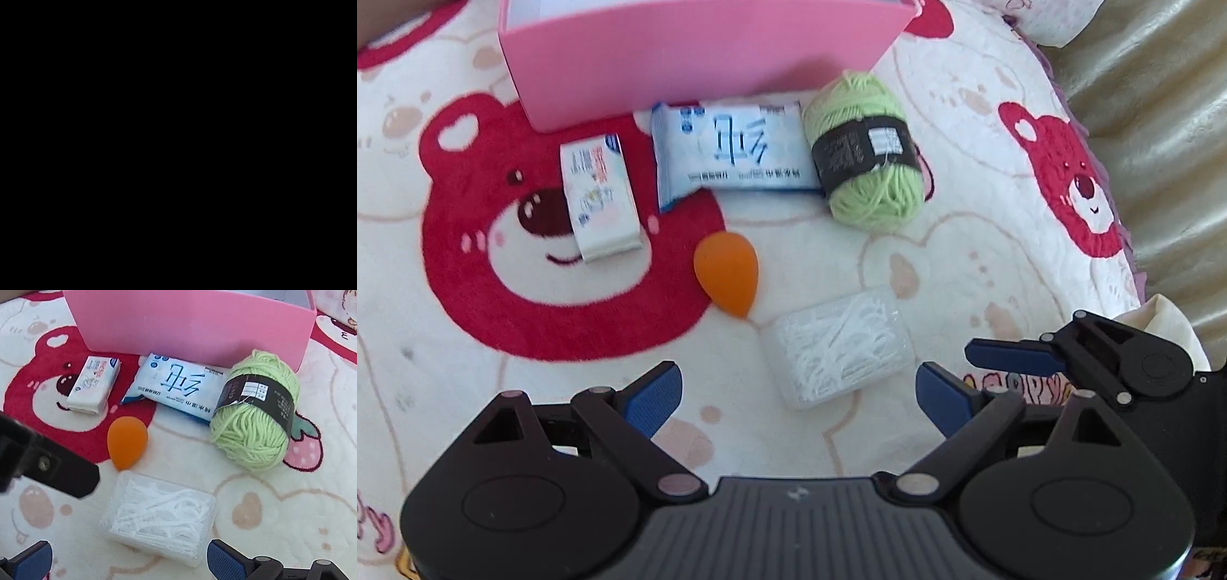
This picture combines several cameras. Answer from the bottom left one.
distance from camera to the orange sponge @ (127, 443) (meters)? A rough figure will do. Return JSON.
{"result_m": 0.26}

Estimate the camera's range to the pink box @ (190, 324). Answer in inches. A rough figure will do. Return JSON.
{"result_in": 12}

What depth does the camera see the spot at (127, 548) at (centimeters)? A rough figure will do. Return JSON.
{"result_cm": 22}

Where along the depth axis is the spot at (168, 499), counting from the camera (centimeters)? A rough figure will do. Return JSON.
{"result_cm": 23}

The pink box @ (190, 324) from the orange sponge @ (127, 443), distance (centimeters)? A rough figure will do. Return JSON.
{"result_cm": 15}

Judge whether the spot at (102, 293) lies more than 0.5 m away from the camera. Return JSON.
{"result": false}

